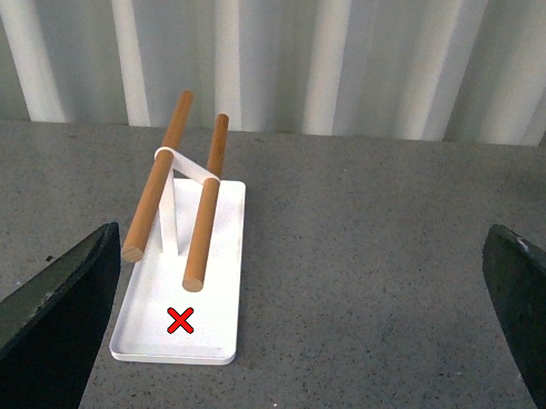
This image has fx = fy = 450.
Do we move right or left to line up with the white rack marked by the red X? Left
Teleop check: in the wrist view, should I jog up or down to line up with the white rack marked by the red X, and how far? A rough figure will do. Down by 266 mm
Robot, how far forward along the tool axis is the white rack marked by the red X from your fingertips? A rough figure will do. 192 mm
